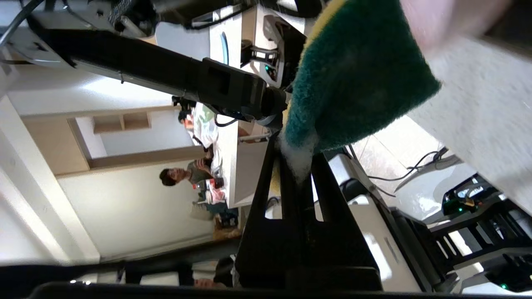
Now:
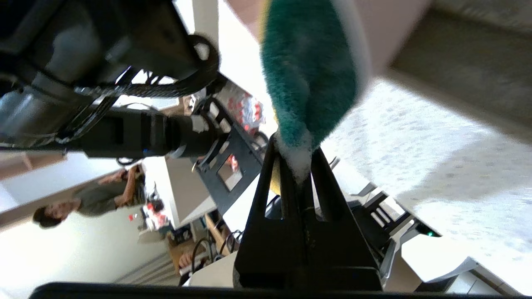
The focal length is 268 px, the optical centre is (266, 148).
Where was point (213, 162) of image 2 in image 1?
hidden
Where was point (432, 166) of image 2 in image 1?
out of view
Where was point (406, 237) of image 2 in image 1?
[472, 282]
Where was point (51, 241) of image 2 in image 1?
[123, 193]
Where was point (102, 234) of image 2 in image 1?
[162, 199]
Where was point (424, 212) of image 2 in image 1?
[528, 198]
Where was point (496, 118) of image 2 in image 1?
out of view
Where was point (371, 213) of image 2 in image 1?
[437, 240]
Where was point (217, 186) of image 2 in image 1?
hidden
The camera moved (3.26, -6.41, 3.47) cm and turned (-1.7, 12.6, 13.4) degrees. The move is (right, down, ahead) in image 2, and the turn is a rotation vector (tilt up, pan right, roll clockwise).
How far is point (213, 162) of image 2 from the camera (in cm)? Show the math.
In image 1: hidden, so can't triangulate
Estimated depth ≈ 55.4 cm
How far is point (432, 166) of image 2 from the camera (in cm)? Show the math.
In image 1: out of view, so can't triangulate
Estimated depth ≈ 20.1 cm
